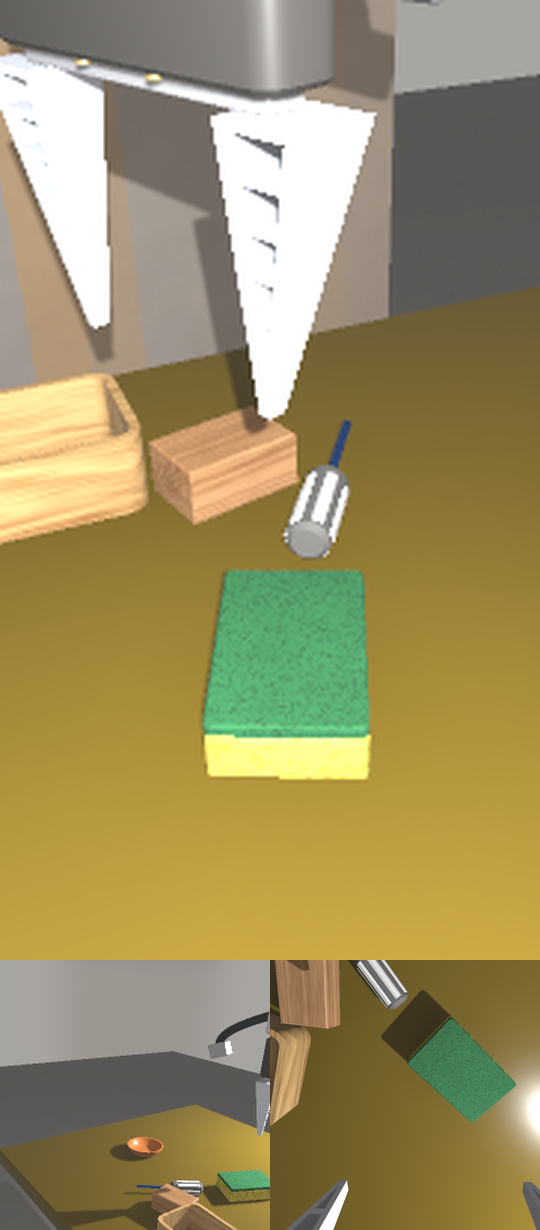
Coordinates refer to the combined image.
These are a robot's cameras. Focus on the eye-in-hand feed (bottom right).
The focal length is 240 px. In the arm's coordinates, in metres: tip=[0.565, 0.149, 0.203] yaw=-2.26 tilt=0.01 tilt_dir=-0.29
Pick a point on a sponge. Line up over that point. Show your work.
Sponge: pixel (461, 1070)
Spot straight below the gripper: (436, 1086)
Gap right in the image ~ 0.022 m
Gap up in the image ~ 0.026 m
Image right, in the arm's axes = (cos(yaw), sin(yaw)) = (cos(-2.26), sin(-2.26)) = (-0.636, -0.772)
Image up, in the arm's axes = (-sin(yaw), cos(yaw)) = (0.772, -0.636)
Move = gap right * image right + gap up * image up = 0.022 * (-0.636, -0.772) + 0.026 * (0.772, -0.636) = (0.006, -0.034) m
Goal = tip + move = (0.565, 0.149) + (0.006, -0.034) = (0.571, 0.115) m
Length of the move = sqrt(0.006**2 + (-0.034)**2) = 0.035 m
Lined up to begin with (within 0.02 m)? 0.035 >= 0.02, so no
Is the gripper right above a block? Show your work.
Block: pixel (307, 984)
Spot straight below the gripper: (436, 1086)
Gap right in the image ~ -0.106 m
Gap up in the image ~ 0.098 m
Image right, in the arm's axes = (cos(yaw), sin(yaw)) = (cos(-2.26), sin(-2.26)) = (-0.636, -0.772)
Image up, in the arm's axes = (-sin(yaw), cos(yaw)) = (0.772, -0.636)
Move = gap right * image right + gap up * image up = -0.106 * (-0.636, -0.772) + 0.098 * (0.772, -0.636) = (0.143, 0.020) m
Goal = tip + move = (0.565, 0.149) + (0.143, 0.020) = (0.708, 0.169) m
Length of the move = sqrt(0.143**2 + 0.020**2) = 0.144 m
Lined up (within 0.02 m)? 0.144 >= 0.02, so no
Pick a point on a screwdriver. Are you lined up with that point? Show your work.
Screwdriver: pixel (377, 973)
Spot straight below the gripper: (436, 1086)
Gap right in the image ~ -0.049 m
Gap up in the image ~ 0.107 m
Image right, in the arm's axes = (cos(yaw), sin(yaw)) = (cos(-2.26), sin(-2.26)) = (-0.636, -0.772)
Image up, in the arm's axes = (-sin(yaw), cos(yaw)) = (0.772, -0.636)
Move = gap right * image right + gap up * image up = -0.049 * (-0.636, -0.772) + 0.107 * (0.772, -0.636) = (0.114, -0.030) m
Goal = tip + move = (0.565, 0.149) + (0.114, -0.030) = (0.679, 0.119) m
Length of the move = sqrt(0.114**2 + (-0.030)**2) = 0.118 m
Lined up (within 0.02 m)? 0.118 >= 0.02, so no
